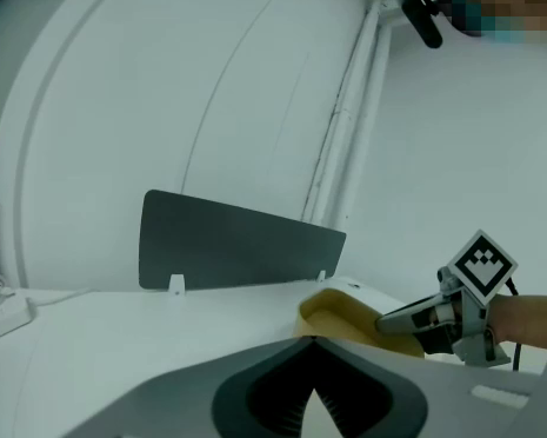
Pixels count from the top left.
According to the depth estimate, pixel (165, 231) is 402 mm from the camera.
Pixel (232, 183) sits 607 mm from the camera.
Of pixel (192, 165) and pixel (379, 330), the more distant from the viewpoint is pixel (192, 165).
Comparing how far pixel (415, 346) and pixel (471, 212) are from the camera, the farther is pixel (471, 212).
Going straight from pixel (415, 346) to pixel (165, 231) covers 529 mm.
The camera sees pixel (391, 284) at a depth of 779 mm.
